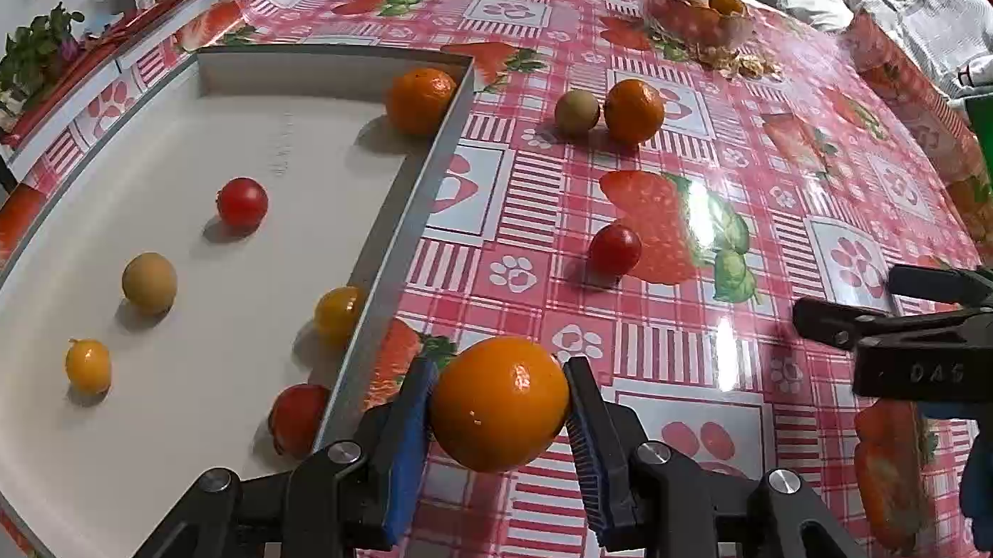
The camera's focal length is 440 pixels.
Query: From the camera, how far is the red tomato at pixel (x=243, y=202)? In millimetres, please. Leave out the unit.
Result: 168
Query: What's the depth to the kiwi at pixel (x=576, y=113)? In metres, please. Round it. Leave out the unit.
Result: 0.23
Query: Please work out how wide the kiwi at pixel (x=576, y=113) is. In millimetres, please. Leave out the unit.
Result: 25
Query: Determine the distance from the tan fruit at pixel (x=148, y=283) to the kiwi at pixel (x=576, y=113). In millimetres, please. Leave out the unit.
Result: 225
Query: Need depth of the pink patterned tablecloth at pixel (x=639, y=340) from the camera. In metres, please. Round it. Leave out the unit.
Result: 0.17
